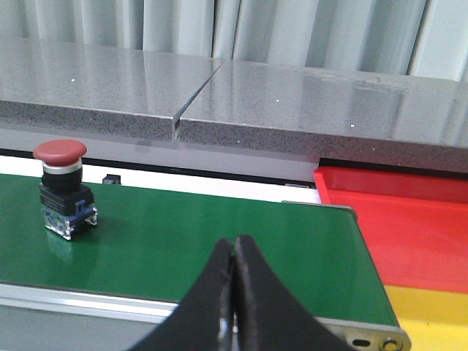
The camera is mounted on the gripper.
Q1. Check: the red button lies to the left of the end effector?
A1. yes

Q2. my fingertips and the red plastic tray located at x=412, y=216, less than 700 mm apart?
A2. yes

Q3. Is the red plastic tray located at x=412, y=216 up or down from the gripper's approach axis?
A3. down

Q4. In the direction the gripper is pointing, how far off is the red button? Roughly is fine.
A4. ~156 mm

